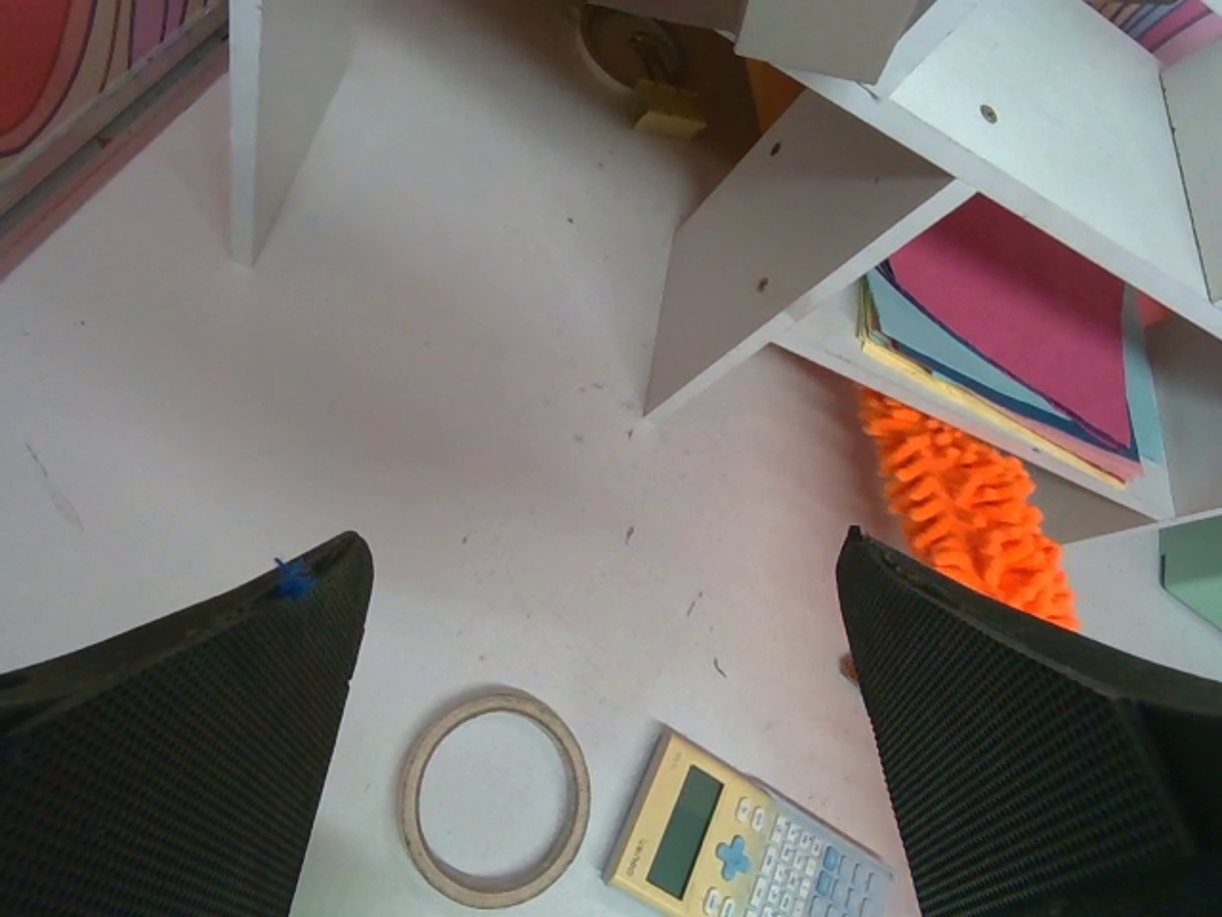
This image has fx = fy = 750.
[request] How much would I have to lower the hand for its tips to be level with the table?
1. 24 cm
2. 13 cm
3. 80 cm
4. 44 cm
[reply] 1. 24 cm
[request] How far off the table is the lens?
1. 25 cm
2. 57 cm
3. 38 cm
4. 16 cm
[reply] 3. 38 cm
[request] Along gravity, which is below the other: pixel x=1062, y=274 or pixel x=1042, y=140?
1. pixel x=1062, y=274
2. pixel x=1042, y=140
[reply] 1. pixel x=1062, y=274
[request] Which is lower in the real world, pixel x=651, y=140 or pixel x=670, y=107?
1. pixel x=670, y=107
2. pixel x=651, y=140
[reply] 2. pixel x=651, y=140
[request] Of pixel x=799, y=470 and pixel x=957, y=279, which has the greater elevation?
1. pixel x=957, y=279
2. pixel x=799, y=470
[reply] 1. pixel x=957, y=279
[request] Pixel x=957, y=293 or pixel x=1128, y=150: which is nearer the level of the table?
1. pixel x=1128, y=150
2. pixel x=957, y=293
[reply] 2. pixel x=957, y=293
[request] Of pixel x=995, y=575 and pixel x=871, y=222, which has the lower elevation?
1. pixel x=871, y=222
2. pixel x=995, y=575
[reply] 2. pixel x=995, y=575
